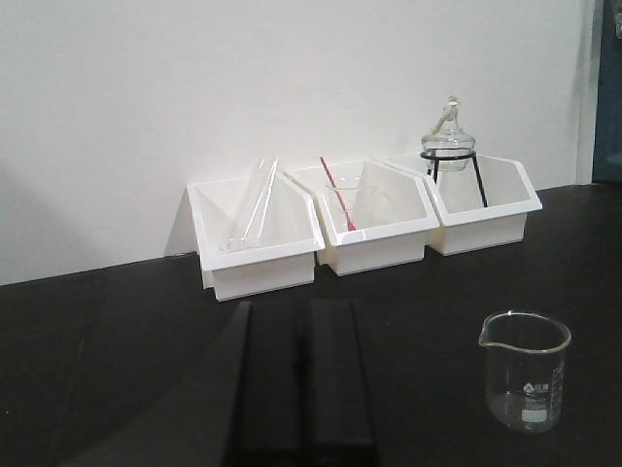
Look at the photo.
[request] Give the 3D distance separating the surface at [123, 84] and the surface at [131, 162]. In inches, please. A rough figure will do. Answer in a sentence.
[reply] It comes to 5in.
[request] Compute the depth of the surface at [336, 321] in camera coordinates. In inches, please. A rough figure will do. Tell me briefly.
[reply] Approximately 4in.
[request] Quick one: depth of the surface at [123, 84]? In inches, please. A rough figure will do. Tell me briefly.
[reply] Around 28in.
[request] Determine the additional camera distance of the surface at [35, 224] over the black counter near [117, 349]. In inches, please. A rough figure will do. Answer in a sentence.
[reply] The surface at [35, 224] sits 8in further back.
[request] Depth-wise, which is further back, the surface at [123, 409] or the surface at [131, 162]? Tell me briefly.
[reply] Probably the surface at [131, 162].
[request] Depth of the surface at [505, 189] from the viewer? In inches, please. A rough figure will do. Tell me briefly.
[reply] Approximately 28in.
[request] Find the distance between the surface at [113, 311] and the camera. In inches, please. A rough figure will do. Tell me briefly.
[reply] Looks like 24in.
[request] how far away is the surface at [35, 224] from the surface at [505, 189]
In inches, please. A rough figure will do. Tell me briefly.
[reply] Estimated: 28in.
